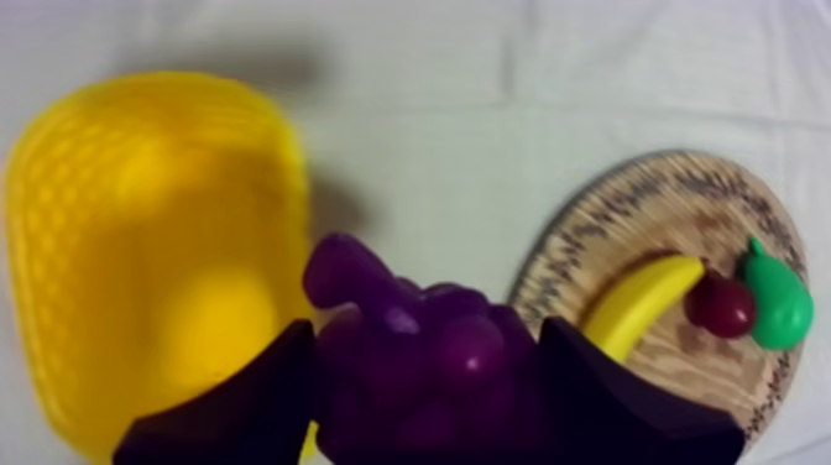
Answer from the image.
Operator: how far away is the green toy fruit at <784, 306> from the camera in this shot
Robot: The depth is 29.8 cm.
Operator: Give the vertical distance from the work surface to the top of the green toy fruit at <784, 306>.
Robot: It reaches 6.6 cm.
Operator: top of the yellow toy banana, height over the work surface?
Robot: It reaches 3.8 cm.
